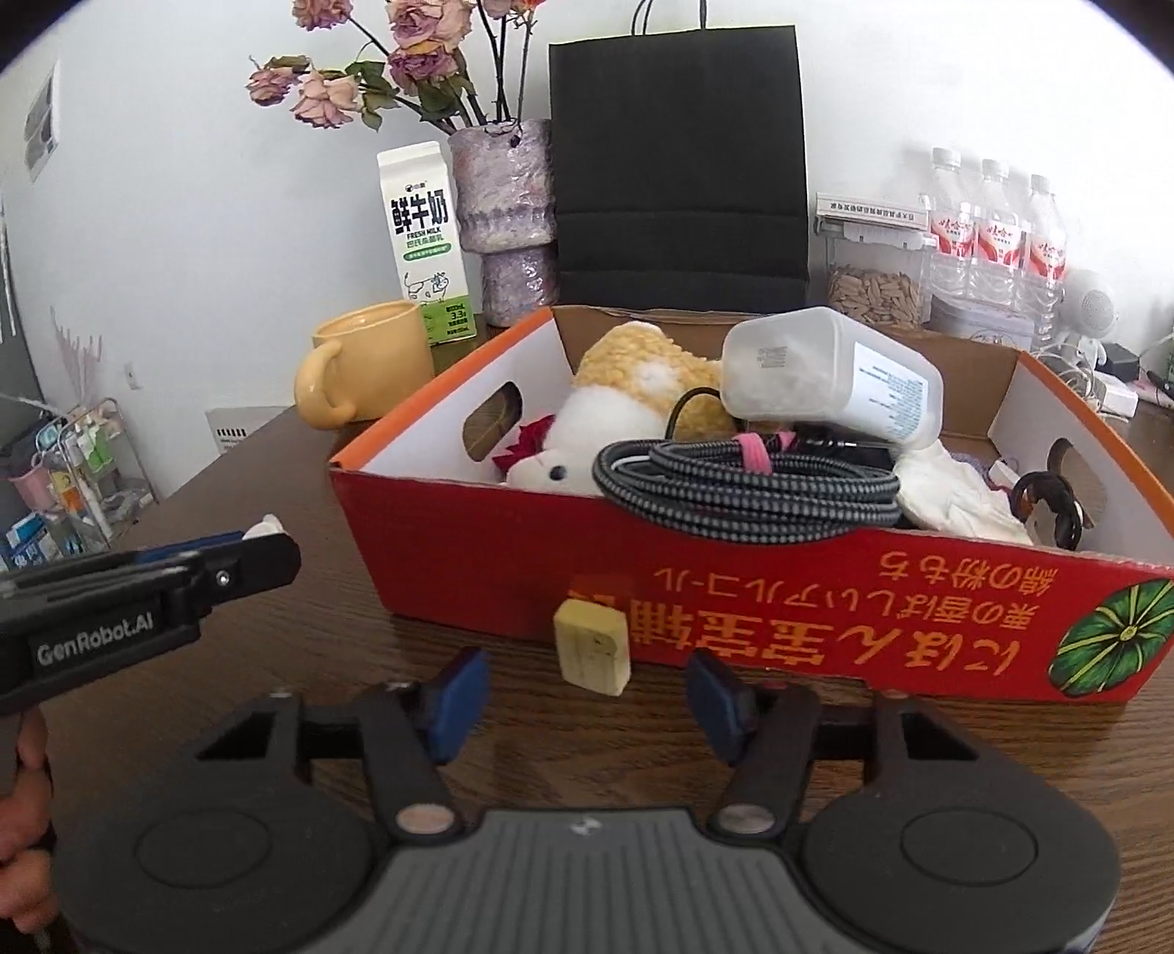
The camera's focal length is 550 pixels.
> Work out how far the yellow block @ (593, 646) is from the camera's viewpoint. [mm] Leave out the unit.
168
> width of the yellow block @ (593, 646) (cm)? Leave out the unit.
2.3
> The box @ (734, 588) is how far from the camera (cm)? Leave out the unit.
15.2
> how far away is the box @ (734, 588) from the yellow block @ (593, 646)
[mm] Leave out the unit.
48
